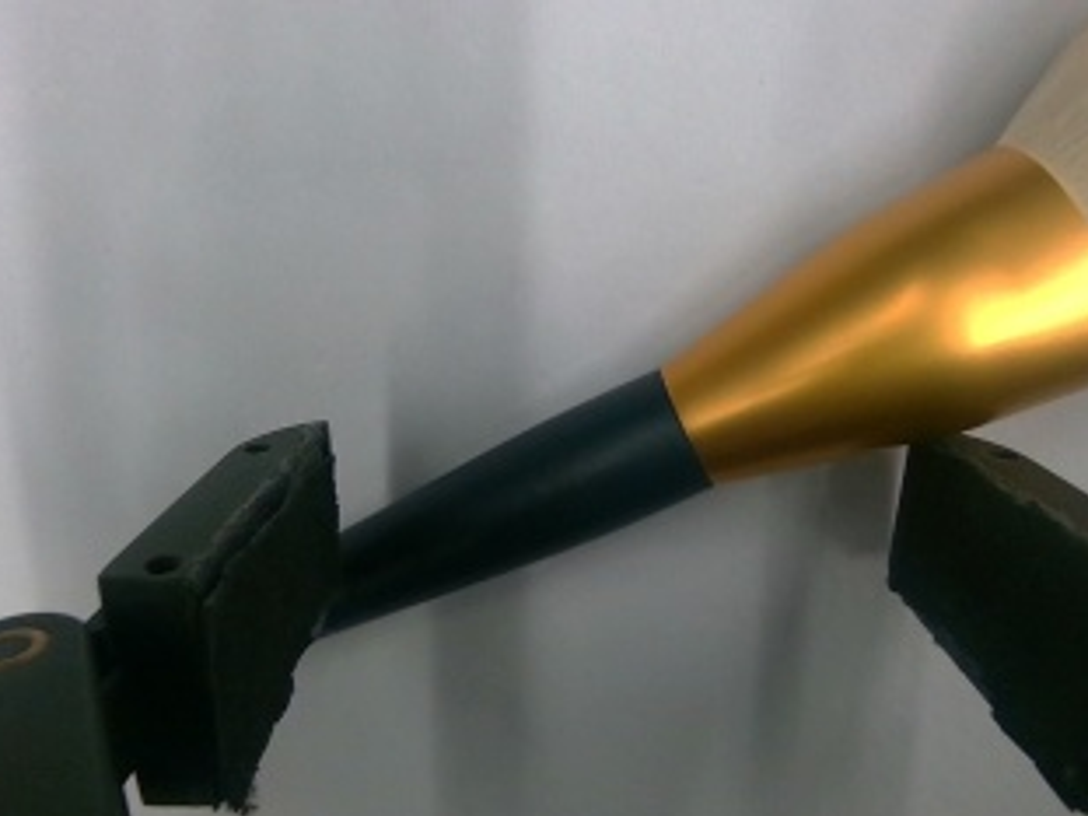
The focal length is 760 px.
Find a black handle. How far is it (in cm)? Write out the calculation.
Pixel: (544, 502)
Edge pixels: (470, 459), (517, 565)
Size in the image = √((517 − 470)² + (565 − 459)²) = 116 px
Actual size ≈ 1.4 cm
Distance from the camera = focal length × actual size / size in the image = 760 × 1.4 / 116 = 9.2 cm
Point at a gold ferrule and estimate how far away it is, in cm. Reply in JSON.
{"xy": [911, 316], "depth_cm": 7.6}
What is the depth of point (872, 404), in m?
0.079
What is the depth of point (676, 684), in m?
0.121
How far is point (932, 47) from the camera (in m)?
0.098
